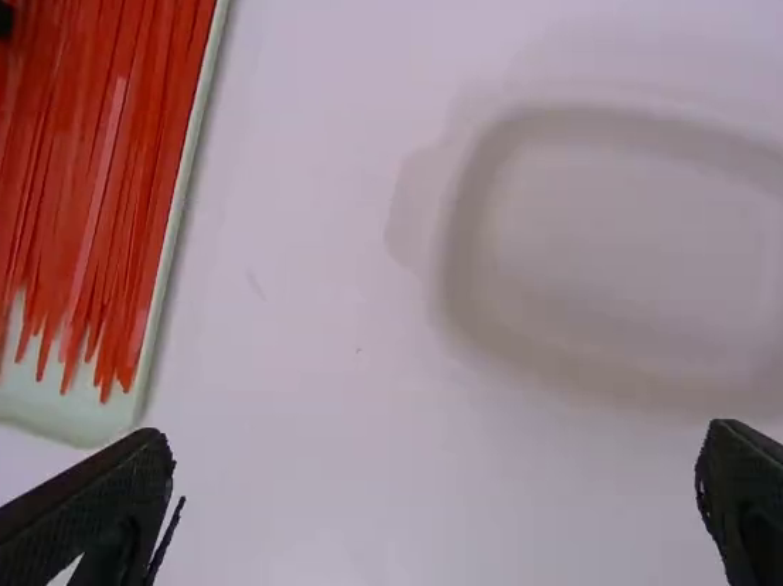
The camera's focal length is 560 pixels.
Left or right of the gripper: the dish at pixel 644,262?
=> right
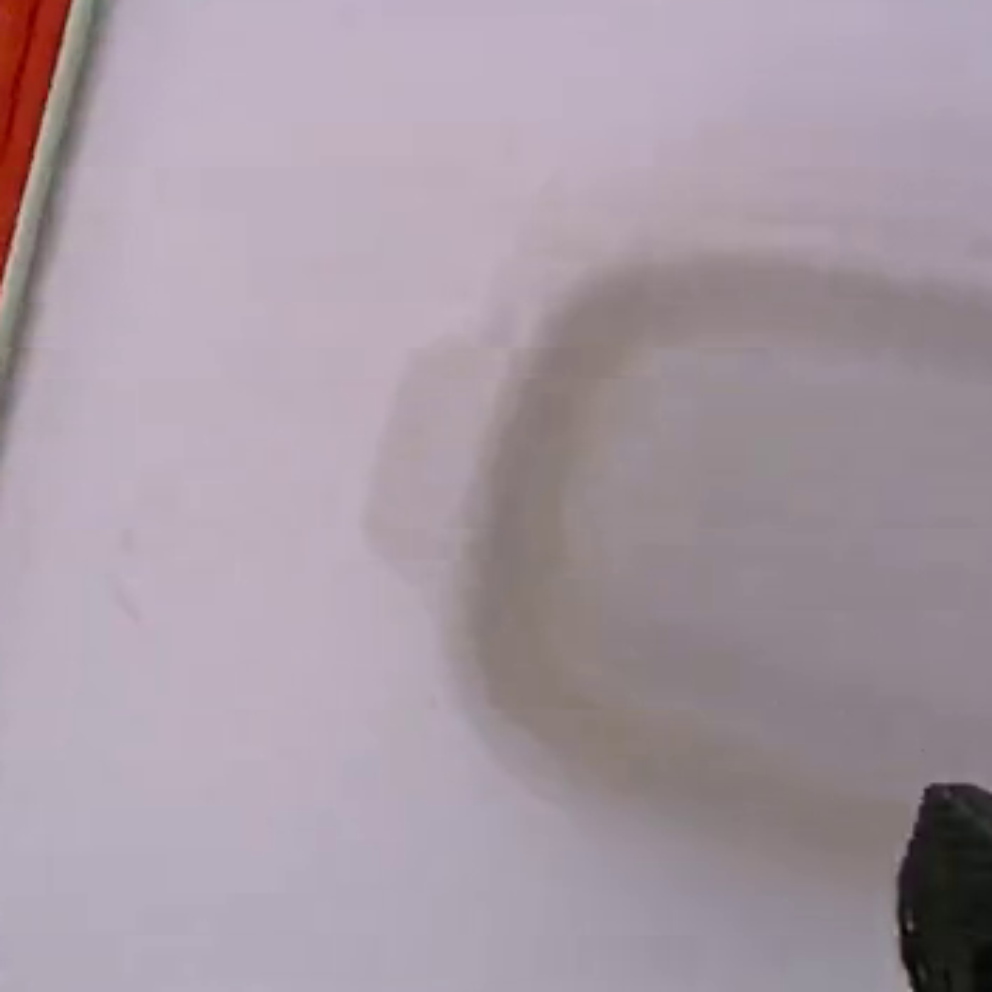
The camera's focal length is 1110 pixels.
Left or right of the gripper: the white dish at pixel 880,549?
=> right
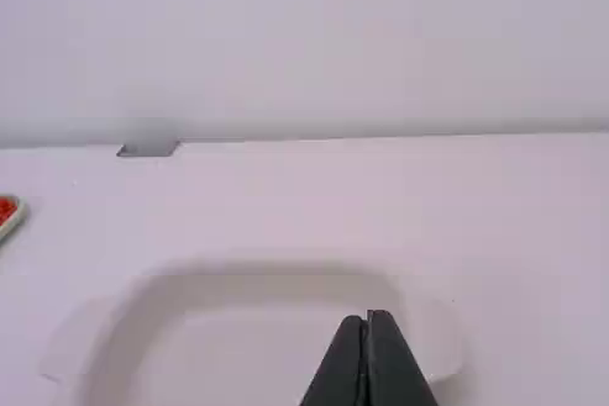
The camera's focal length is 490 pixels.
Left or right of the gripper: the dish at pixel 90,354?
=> left
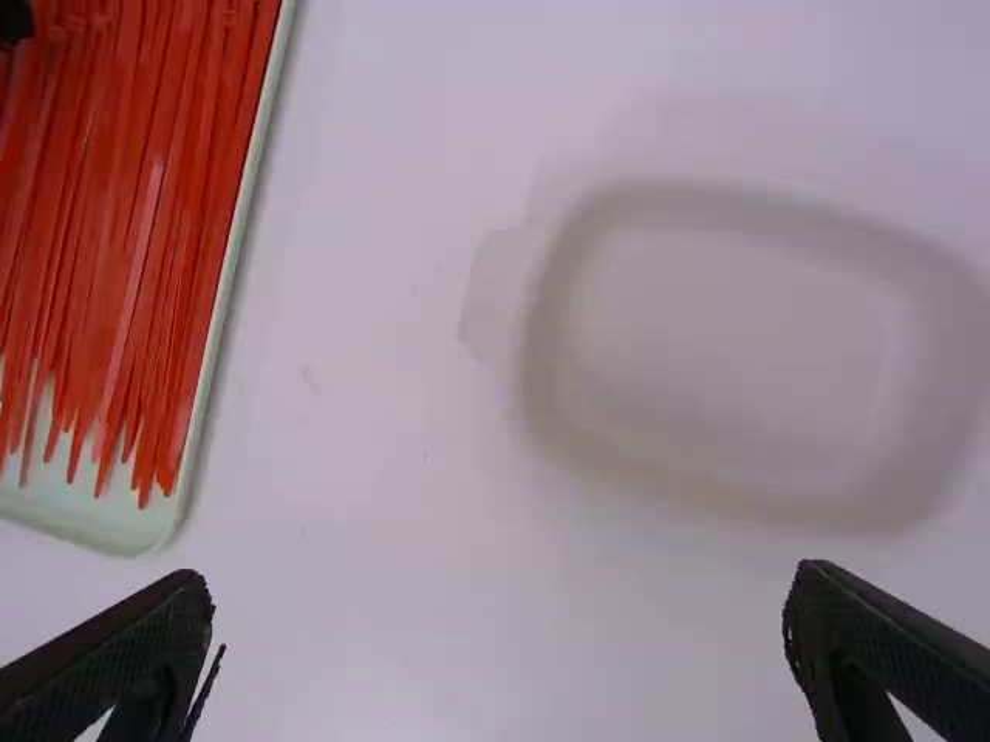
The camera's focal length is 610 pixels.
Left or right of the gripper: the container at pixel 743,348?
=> right
